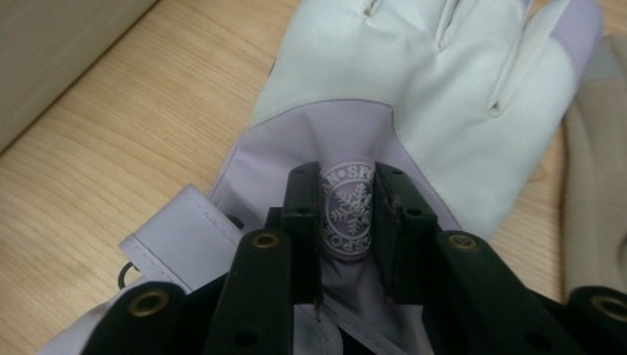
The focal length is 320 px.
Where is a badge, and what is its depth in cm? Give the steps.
Location: (348, 212)
Endpoints: (342, 259), (348, 163)
Apparent span = sqrt((348 - 342)^2 + (259 - 163)^2) = 96 px
True span: about 3.0 cm
Depth = focal length * true span / apparent span = 320 * 3.0 / 96 = 10.0 cm
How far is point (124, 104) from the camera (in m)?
0.19
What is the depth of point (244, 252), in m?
0.07
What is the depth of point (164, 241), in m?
0.09
